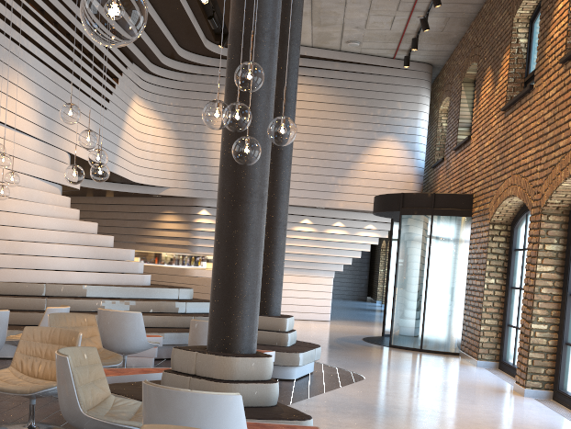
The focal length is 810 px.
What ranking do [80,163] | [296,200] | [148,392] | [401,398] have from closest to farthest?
[148,392] → [401,398] → [80,163] → [296,200]

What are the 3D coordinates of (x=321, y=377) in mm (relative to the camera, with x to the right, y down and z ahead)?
(460, 2042, 10122)

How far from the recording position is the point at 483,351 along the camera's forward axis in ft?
41.5

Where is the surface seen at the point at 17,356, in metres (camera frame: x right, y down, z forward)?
(-2.09, 1.10, 6.09)

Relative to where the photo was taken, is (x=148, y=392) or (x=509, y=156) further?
(x=509, y=156)

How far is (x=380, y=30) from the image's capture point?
1692cm

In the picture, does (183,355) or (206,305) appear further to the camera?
(206,305)

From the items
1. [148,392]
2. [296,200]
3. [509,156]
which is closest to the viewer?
[148,392]

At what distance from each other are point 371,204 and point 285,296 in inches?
122

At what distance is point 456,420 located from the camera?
7.83m

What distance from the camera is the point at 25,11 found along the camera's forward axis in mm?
10519

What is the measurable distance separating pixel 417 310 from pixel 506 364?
98.3 inches

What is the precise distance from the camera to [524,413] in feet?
28.1

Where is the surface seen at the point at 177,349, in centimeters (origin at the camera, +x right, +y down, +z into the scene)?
(-79, 100, 589)

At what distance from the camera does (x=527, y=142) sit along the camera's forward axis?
10.9m

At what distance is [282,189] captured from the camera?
1038 cm

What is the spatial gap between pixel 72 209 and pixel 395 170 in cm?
920

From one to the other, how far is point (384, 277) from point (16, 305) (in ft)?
71.8

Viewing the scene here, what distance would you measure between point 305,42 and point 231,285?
42.3ft

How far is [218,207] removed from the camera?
601cm

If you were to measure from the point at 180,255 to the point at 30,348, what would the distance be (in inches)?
523

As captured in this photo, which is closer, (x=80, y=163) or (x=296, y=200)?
(x=80, y=163)

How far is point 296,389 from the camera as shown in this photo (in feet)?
29.5
